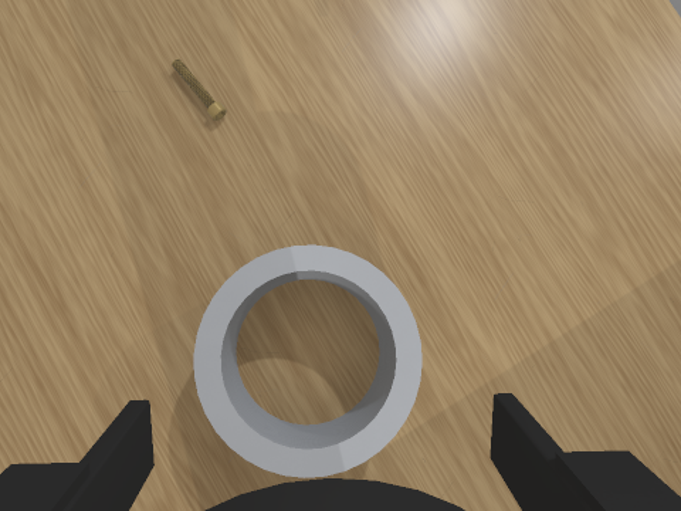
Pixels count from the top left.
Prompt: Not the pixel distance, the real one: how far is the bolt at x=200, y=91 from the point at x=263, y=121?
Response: 1.5 inches.

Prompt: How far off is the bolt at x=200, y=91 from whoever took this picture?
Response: 10.4 inches.

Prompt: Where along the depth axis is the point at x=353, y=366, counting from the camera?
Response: 10.2 inches.

